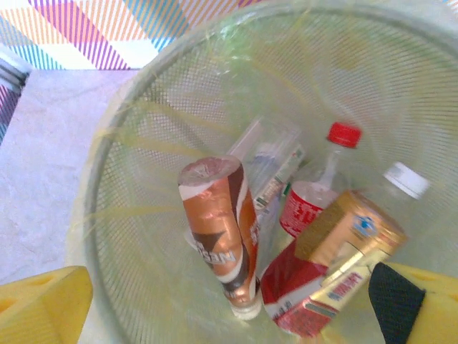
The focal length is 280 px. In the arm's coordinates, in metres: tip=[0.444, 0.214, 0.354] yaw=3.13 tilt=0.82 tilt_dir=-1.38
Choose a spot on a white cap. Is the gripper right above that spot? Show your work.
White cap: pixel (399, 175)
Where the gripper would land: (273, 273)
Offset right in the picture ≈ 0.112 m
Offset up in the picture ≈ 0.075 m
Picture right, in the arm's axes = (cos(yaw), sin(yaw)) = (cos(3.13), sin(3.13)) = (-1.000, 0.012)
Picture up, in the arm's axes = (-sin(yaw), cos(yaw)) = (-0.012, -1.000)
Move = offset right * picture right + offset up * picture up = 0.112 * (-1.000, 0.012) + 0.075 * (-0.012, -1.000) = (-0.113, -0.074) m
Goal = tip + move = (0.444, 0.214) + (-0.113, -0.074) = (0.331, 0.140) m
Length of the move = sqrt((-0.113)^2 + (-0.074)^2) = 0.135 m
Lined up (within 0.02 m)? 0.135 >= 0.02, so no
